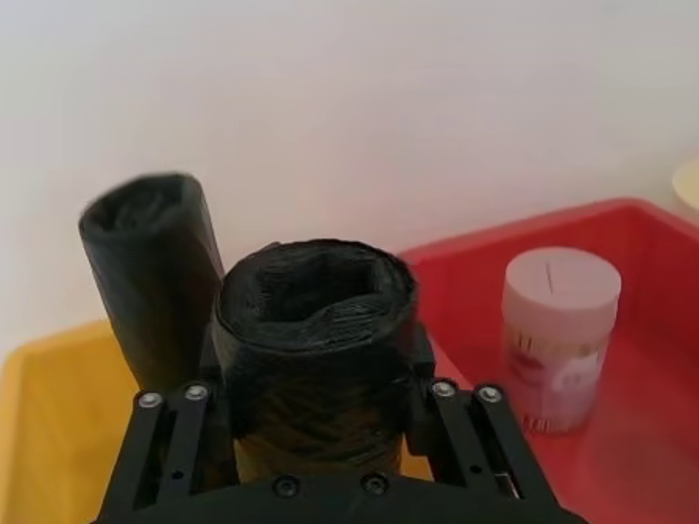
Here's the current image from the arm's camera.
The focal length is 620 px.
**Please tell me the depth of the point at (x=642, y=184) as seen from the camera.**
Looks like 483 mm.

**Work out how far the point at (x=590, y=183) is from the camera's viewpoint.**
It's 461 mm away.

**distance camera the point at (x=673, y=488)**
299 mm.

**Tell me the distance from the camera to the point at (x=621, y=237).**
It's 402 mm away.

